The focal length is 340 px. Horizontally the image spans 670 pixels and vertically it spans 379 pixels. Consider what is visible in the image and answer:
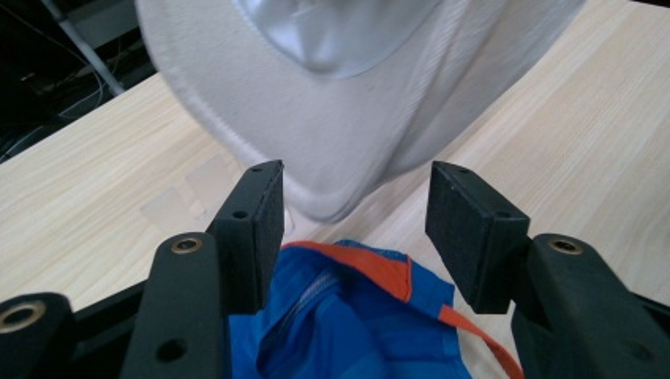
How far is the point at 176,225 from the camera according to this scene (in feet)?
0.832

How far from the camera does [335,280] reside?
0.220 meters

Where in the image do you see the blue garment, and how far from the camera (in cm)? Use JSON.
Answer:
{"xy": [348, 315], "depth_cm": 20.1}

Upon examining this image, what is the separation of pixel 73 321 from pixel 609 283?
96mm

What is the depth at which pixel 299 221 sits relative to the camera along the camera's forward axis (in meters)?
0.279

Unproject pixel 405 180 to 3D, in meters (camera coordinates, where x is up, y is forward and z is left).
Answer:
(0.008, 0.291, -0.059)

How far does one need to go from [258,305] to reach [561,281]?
2.56 inches

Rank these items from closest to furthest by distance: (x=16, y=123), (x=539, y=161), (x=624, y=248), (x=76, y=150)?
(x=624, y=248), (x=539, y=161), (x=76, y=150), (x=16, y=123)

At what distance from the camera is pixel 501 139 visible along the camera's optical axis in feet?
0.990

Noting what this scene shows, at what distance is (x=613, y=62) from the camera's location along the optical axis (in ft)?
1.115

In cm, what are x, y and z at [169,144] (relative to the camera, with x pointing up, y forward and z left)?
(4.9, 37.0, 17.9)

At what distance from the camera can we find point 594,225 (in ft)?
0.798

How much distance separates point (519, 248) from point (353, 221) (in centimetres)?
20.0

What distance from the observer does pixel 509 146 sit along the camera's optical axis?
0.296 metres

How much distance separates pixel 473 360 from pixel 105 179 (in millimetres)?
372

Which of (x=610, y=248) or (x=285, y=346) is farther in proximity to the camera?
(x=610, y=248)

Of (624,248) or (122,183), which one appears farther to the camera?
(122,183)

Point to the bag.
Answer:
[340, 135]

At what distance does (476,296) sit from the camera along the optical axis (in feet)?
0.272
